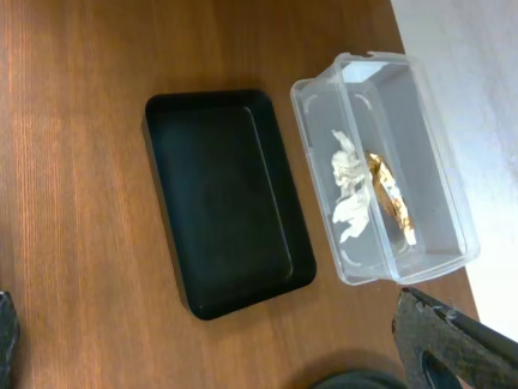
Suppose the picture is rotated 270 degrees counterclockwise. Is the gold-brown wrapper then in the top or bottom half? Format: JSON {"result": "bottom"}
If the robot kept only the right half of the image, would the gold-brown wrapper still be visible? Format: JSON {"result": "yes"}
